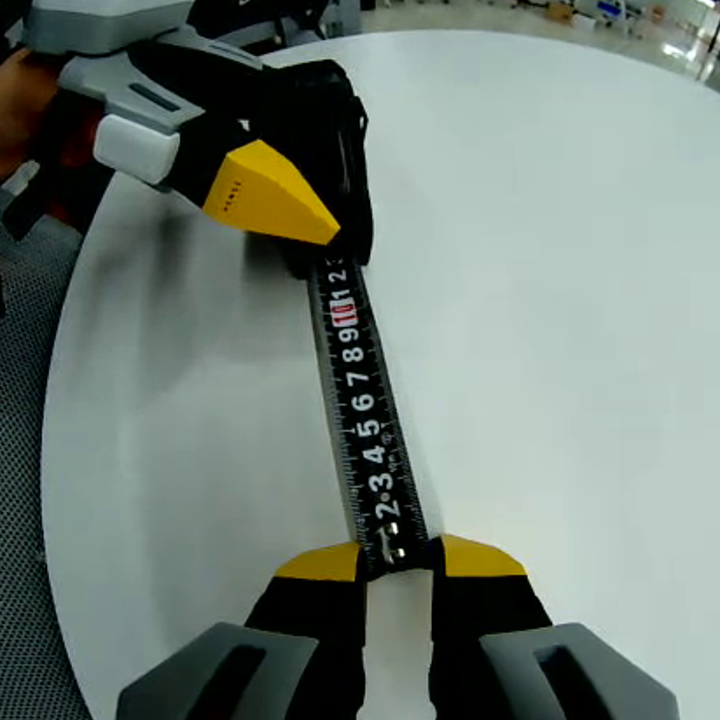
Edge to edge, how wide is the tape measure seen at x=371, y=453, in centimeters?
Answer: About 2.3 cm
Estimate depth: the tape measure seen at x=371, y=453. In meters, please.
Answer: About 0.119 m
